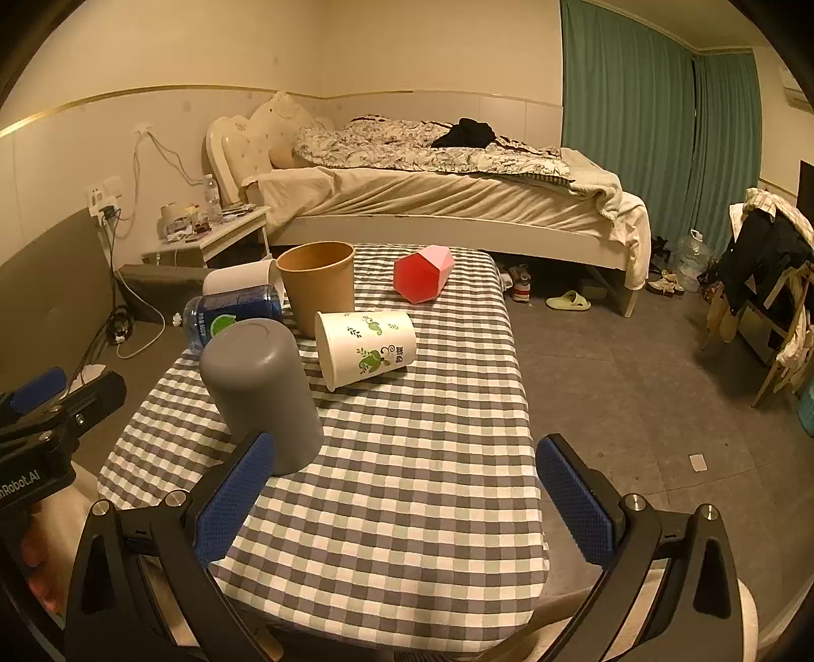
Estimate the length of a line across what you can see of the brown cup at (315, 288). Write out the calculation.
Physical size ≈ 7.3 cm
Opposite edges: (288, 297), (353, 276)
Size in pixels = √((353 − 288)² + (297 − 276)²) = 68 px
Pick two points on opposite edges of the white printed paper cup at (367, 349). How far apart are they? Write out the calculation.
Physical size ≈ 5.5 cm
Opposite edges: (362, 312), (371, 376)
Size in pixels = √((371 − 362)² + (376 − 312)²) = 65 px
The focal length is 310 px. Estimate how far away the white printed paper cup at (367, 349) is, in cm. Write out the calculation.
Depth = focal length × physical size / size in pixels = 310 × 5.5 / 65 = 26.2 cm
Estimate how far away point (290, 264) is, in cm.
33.7
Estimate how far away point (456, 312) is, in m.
0.386
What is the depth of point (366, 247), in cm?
56.7
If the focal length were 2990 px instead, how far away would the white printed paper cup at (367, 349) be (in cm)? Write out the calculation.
Depth = focal length × physical size / size in pixels = 2990 × 5.5 / 65 = 253.0 cm
